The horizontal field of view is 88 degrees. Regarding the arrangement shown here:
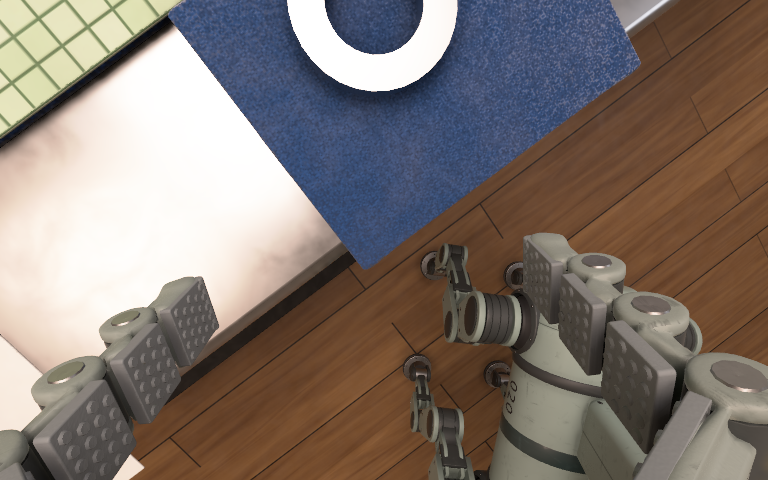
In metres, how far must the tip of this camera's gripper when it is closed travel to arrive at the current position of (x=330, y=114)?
0.22

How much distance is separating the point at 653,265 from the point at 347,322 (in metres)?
1.06

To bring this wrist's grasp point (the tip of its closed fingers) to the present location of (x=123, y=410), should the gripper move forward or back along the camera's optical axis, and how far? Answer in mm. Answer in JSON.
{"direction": "back", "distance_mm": 41}

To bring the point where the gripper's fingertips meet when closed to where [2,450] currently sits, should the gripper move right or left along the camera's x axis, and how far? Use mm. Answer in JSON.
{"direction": "left", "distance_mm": 67}

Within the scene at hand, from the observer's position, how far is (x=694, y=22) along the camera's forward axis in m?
1.25

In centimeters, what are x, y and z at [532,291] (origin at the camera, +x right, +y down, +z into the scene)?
(5.2, 1.8, 14.0)

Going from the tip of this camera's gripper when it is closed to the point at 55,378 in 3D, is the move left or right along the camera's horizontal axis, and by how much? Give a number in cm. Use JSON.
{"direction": "left", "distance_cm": 7.2}

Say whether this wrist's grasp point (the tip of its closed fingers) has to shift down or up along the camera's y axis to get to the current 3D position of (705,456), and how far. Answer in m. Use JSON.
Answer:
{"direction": "down", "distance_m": 0.017}

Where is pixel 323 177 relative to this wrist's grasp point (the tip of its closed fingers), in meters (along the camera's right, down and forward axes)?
(-0.044, -0.069, 0.192)

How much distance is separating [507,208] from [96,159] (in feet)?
3.65

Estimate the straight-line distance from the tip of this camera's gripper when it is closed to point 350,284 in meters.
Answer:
1.09

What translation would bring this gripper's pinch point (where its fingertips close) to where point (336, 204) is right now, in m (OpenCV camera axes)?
(-0.034, -0.046, 0.198)

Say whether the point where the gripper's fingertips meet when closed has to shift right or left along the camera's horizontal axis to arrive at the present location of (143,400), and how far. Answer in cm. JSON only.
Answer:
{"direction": "left", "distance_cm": 5.8}

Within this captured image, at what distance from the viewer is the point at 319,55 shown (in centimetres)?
30.4

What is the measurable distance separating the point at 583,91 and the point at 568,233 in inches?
41.03

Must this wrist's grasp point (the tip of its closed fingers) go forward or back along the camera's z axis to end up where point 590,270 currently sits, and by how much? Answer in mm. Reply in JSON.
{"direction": "back", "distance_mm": 37}

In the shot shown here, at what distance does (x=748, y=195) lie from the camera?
4.519 ft

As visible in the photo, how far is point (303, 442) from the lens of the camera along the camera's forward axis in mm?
1299

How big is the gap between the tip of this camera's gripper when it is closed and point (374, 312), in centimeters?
113.0

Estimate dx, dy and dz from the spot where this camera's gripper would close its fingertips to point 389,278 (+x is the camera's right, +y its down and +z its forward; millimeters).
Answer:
(24, 104, 1098)
